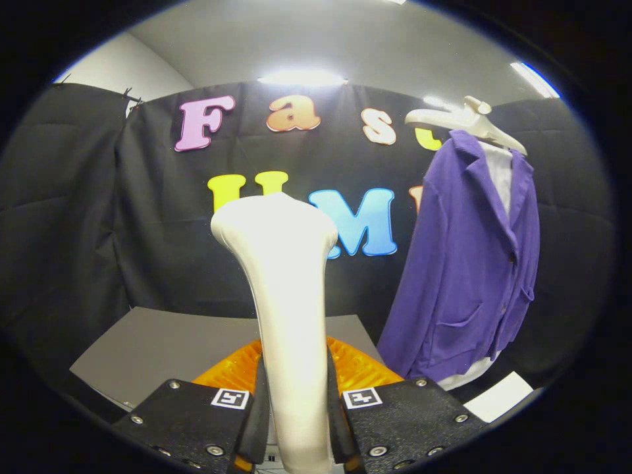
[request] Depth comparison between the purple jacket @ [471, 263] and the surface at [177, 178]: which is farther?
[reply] the surface at [177, 178]
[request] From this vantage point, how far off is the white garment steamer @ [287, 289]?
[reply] 11.4 cm
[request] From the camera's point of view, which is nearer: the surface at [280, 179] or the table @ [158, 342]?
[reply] the table @ [158, 342]
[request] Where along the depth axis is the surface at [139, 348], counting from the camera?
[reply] 23.8 cm
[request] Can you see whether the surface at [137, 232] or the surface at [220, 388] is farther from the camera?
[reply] the surface at [137, 232]
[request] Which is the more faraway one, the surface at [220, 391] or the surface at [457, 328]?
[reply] the surface at [457, 328]
